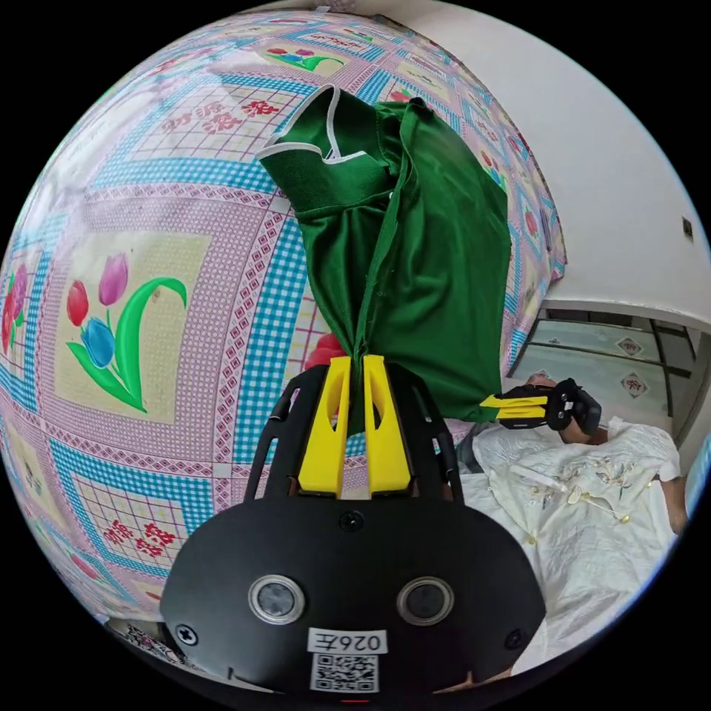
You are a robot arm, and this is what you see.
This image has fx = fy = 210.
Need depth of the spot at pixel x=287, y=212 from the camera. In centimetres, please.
Around 18.3 cm.
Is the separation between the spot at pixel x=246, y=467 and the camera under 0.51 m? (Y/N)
Y
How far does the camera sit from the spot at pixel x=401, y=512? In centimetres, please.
4.8 cm, roughly.
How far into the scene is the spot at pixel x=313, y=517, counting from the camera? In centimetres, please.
Maybe 4.6 cm.
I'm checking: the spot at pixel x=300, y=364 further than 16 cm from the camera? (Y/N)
Y
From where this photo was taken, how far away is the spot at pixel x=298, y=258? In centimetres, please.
It's about 19.6 cm away.
